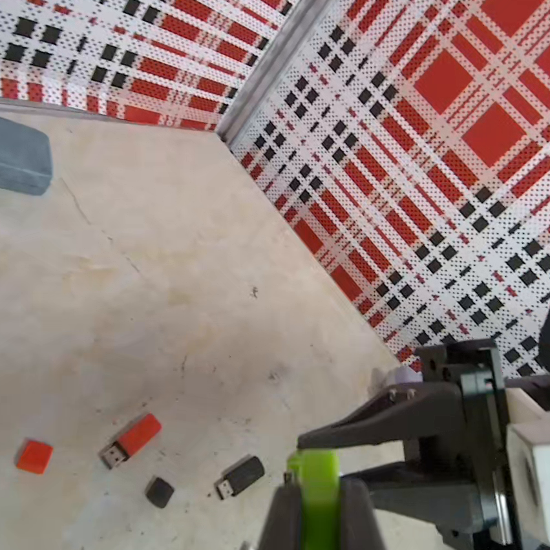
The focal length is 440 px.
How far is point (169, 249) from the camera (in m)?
0.53
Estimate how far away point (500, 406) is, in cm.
21.9
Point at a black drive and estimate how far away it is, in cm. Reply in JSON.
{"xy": [240, 477], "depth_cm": 39.2}
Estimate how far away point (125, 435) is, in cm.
34.7
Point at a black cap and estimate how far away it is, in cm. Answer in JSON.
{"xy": [159, 492], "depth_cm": 33.8}
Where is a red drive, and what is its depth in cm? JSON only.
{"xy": [133, 438], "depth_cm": 34.9}
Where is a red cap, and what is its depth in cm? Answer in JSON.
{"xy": [34, 456], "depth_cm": 30.0}
